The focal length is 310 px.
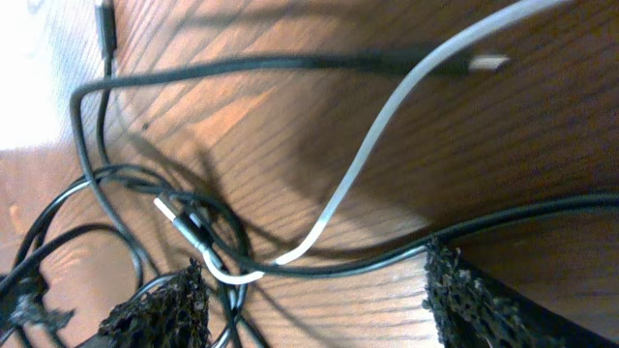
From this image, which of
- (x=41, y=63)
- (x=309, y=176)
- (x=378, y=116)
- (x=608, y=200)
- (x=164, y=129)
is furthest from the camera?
(x=41, y=63)

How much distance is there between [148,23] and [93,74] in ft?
0.341

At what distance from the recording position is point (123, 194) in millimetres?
254

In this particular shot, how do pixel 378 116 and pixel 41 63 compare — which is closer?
pixel 378 116

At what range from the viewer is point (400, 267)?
0.103m

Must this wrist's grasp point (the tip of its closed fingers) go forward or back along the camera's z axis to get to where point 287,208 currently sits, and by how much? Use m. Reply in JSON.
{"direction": "forward", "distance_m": 0.038}

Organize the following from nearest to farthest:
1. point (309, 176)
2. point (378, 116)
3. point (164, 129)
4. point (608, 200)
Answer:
point (608, 200), point (378, 116), point (309, 176), point (164, 129)

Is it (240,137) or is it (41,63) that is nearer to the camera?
(240,137)

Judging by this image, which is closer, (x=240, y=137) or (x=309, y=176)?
(x=309, y=176)

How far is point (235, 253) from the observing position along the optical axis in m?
0.153

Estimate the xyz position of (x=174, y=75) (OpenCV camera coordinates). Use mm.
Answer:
(-69, -50, 163)

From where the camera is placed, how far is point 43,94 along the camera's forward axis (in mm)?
356

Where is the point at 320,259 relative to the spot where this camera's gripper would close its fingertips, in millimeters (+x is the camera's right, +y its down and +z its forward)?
(6, 0, 31)

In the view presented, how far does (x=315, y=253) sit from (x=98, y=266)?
1.088ft

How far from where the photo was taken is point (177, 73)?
162mm

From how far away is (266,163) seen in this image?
0.444 feet

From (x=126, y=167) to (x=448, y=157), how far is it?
0.727 feet

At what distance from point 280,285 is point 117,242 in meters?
0.215

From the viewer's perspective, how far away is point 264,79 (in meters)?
0.126

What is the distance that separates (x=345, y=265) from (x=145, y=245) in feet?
0.624

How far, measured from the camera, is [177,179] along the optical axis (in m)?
0.189

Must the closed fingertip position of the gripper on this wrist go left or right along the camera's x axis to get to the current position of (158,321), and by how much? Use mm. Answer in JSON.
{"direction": "left", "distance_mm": 33}

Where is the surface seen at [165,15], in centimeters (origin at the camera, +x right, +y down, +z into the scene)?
(-7.4, -8.2, 16.3)

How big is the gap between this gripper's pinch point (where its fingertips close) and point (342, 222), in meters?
0.029

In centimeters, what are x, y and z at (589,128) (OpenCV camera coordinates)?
(6.1, -1.0, 6.7)

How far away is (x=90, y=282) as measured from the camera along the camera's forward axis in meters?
0.387
